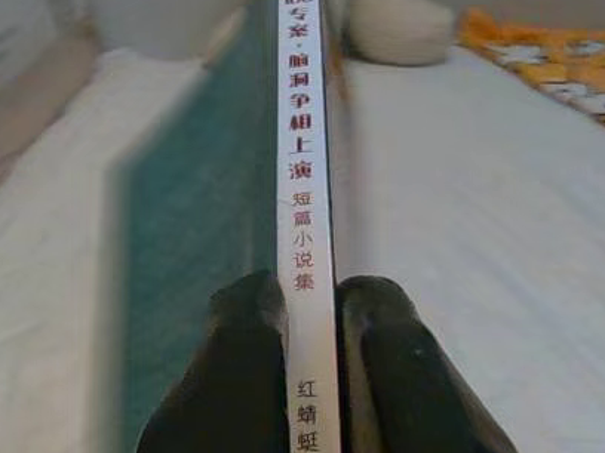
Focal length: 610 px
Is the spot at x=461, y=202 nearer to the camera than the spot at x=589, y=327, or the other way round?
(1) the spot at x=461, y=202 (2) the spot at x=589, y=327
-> 2
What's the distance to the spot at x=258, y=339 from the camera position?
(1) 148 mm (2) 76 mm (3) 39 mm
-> 2
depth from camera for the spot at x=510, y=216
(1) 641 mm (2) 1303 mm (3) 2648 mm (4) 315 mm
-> 1
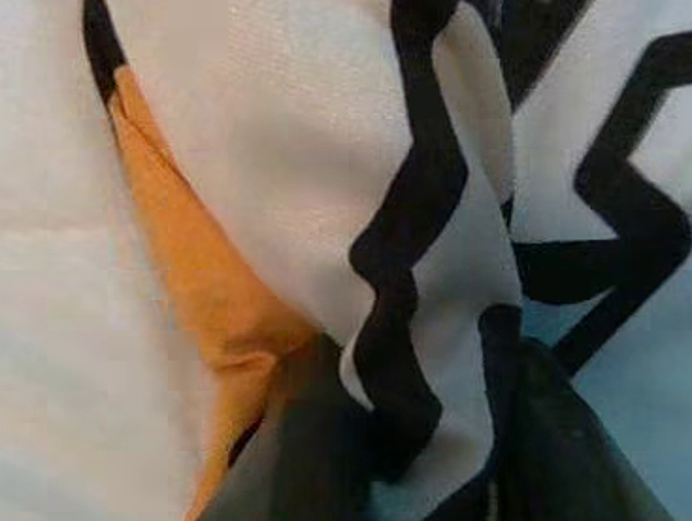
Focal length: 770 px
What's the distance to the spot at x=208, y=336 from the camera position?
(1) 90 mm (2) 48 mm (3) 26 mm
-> 1
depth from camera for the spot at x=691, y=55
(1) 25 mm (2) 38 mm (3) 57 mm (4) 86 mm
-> 4
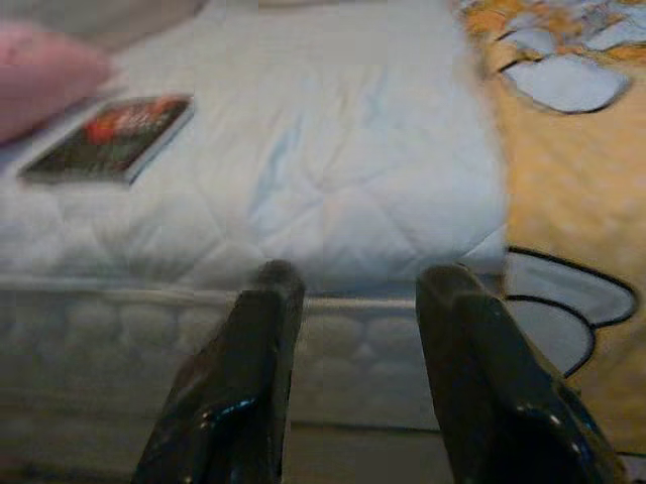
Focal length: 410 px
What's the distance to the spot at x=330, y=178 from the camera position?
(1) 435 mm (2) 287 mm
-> 1
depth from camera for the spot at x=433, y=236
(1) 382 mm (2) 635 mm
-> 1
